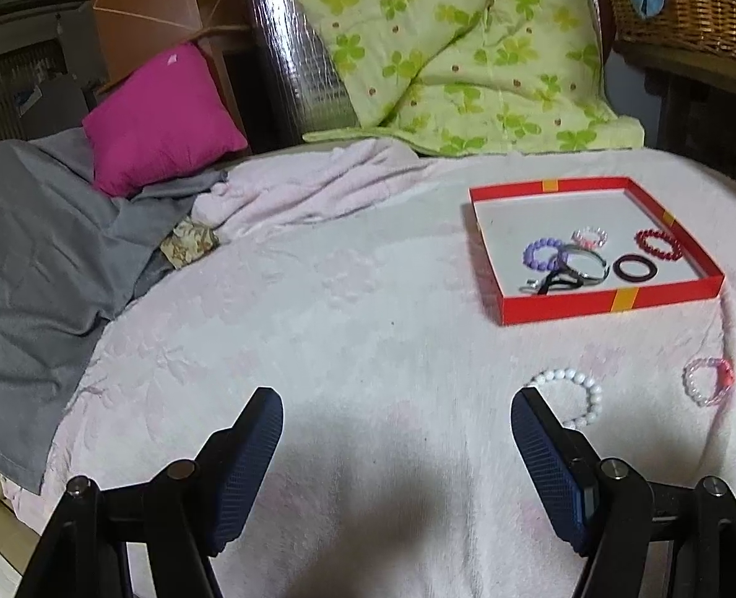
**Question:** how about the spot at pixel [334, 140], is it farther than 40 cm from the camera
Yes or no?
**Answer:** yes

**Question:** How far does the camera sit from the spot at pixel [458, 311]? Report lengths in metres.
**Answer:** The spot at pixel [458, 311] sits about 0.377 m away.

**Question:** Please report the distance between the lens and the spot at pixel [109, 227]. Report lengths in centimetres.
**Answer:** It's about 63.0 cm away.

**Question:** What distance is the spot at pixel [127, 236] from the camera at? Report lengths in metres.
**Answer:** Close to 0.626 m.

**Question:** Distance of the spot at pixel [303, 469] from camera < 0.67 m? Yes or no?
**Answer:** yes

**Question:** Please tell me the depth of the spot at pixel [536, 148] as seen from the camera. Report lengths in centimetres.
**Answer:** The camera is 69.8 cm from the spot at pixel [536, 148].

